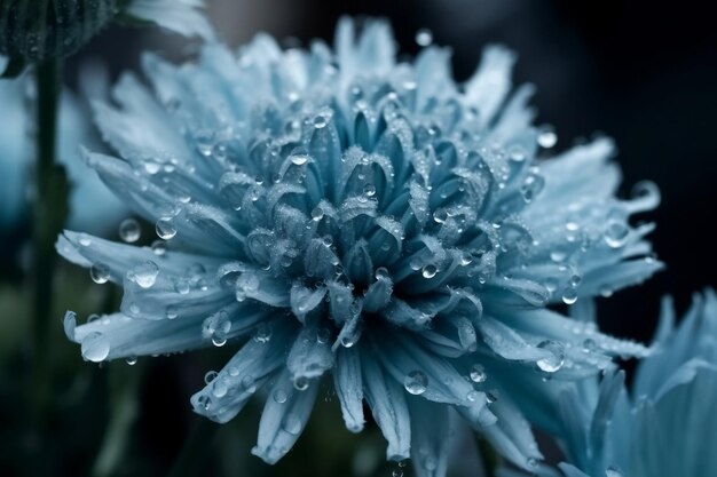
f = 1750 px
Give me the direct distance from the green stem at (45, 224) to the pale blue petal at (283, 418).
About 0.041 meters

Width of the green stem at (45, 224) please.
About 0.003 meters

